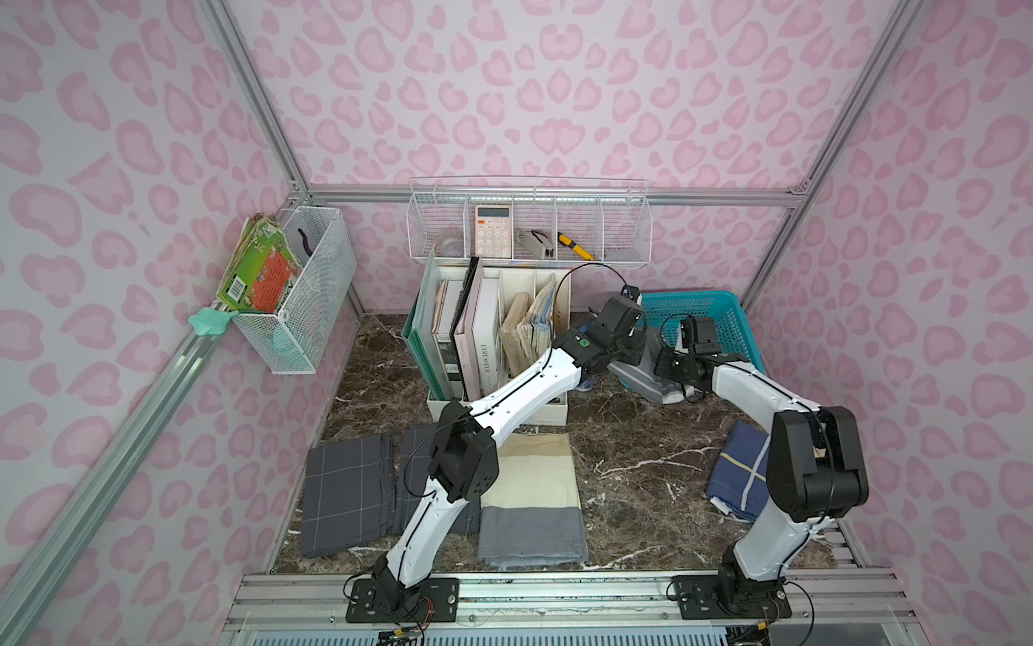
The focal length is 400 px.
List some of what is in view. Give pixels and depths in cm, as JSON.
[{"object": "cream and grey folded pillowcase", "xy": [536, 520], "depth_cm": 83.0}, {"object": "green folder", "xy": [417, 336], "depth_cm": 77.2}, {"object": "mint green clip", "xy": [206, 324], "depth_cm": 63.2}, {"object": "clear tape roll", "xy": [453, 248], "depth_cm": 100.0}, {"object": "grey stapler", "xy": [534, 239], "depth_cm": 100.9}, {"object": "pink calculator", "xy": [494, 237], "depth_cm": 96.6}]
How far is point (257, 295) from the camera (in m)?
0.74
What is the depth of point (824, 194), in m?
0.94
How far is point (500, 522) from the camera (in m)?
0.83
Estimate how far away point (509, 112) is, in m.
0.86
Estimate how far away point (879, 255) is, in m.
0.80
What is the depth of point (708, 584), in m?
0.77
